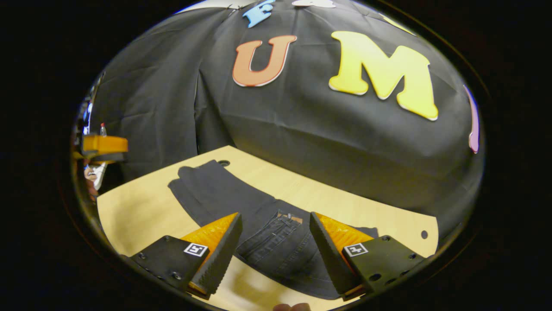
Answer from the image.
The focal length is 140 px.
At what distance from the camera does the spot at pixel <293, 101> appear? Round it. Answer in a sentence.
The spot at pixel <293, 101> has a depth from the camera of 17 inches.
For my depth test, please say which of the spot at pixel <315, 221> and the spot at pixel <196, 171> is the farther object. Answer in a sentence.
Seen from the camera, of the spot at pixel <315, 221> and the spot at pixel <196, 171> the further one is the spot at pixel <196, 171>.
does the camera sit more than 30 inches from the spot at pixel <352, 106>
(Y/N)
N
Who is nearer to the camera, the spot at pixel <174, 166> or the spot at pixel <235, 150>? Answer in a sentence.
Between the spot at pixel <174, 166> and the spot at pixel <235, 150>, the one more in the foreground is the spot at pixel <174, 166>.
